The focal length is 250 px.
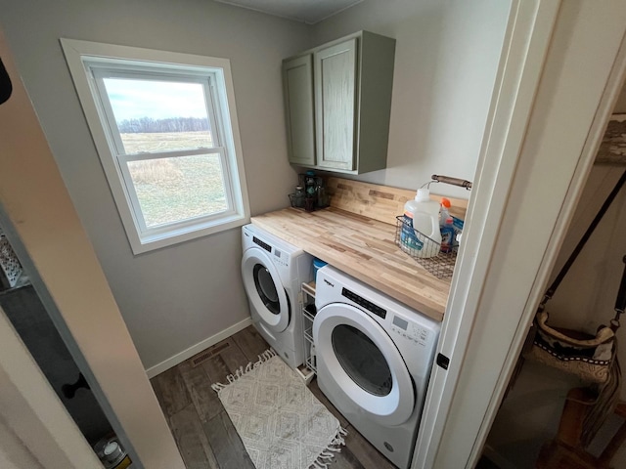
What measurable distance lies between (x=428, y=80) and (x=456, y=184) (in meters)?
0.68

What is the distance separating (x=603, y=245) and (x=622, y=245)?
37mm

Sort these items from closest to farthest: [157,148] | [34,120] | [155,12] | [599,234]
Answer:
[34,120]
[599,234]
[155,12]
[157,148]

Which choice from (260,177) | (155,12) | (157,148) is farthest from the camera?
(260,177)

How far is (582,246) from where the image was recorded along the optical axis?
2.57 ft

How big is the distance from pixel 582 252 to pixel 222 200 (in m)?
1.94

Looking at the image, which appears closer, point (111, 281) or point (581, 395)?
point (581, 395)

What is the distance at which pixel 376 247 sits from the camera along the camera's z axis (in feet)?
4.45

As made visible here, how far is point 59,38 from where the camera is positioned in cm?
110

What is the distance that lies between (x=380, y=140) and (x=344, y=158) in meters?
0.27

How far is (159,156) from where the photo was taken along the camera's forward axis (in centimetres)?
156

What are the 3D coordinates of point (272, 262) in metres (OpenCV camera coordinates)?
(-0.25, 0.17, 1.55)

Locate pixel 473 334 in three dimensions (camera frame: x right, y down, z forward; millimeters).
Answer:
(435, 271, 679)

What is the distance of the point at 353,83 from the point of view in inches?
54.0

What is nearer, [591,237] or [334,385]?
[591,237]

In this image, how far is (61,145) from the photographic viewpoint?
3.90 feet

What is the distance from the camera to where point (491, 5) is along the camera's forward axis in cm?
111

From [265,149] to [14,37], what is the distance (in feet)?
4.01

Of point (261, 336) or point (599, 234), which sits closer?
point (599, 234)

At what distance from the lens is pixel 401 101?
1.52m

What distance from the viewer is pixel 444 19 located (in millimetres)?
1254

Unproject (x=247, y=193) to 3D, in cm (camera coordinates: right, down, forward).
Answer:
(-48, -30, 187)

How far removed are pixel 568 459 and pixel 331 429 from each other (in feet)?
3.42
